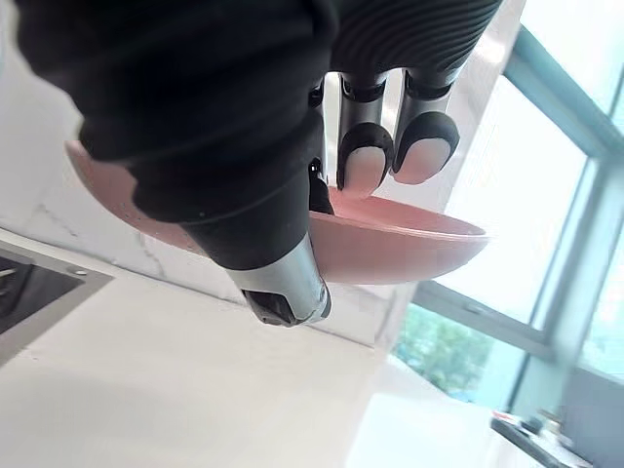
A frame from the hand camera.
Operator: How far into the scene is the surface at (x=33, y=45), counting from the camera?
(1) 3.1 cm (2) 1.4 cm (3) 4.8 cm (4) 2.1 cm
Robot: 3
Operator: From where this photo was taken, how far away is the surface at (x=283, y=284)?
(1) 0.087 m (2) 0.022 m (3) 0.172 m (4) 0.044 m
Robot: 1
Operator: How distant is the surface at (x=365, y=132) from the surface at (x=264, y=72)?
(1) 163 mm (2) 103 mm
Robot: 2
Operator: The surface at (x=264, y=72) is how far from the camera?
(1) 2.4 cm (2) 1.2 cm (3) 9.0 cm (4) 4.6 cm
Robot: 4
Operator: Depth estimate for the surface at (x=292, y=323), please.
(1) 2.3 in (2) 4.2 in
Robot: 2
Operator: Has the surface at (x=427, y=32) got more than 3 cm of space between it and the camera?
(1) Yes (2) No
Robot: 1
